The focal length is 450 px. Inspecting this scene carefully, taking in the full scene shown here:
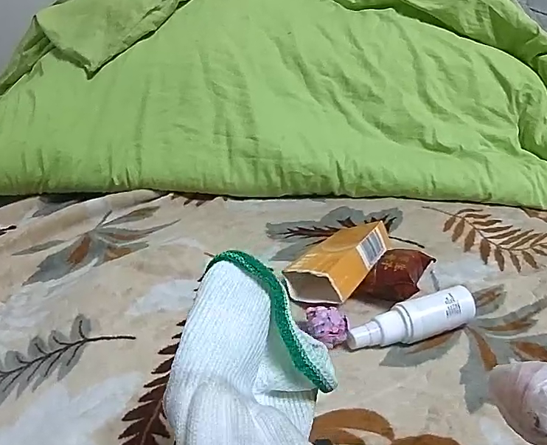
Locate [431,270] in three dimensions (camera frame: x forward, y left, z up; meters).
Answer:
(0.381, -0.139, -0.037)

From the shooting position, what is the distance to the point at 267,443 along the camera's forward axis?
3.68 inches

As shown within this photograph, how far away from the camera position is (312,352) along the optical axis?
0.136 metres

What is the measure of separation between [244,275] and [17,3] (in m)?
1.008

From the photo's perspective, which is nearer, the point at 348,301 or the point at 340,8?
the point at 348,301

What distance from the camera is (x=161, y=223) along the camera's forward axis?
1.571 feet

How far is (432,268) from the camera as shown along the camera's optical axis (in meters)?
0.384

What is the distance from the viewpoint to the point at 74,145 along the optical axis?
537 millimetres

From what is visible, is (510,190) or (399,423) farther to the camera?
(510,190)

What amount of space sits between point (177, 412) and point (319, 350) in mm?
59

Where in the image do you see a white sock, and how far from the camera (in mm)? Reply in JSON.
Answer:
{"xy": [250, 435], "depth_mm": 93}

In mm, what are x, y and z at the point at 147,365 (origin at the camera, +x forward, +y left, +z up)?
(275, 82, -90)

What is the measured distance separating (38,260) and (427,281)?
365 millimetres

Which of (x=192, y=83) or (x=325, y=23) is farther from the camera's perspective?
(x=325, y=23)

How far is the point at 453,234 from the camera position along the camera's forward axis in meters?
0.460

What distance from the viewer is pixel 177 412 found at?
0.097 m

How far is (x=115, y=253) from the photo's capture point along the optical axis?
1.368 feet

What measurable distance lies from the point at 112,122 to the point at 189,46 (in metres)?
0.151
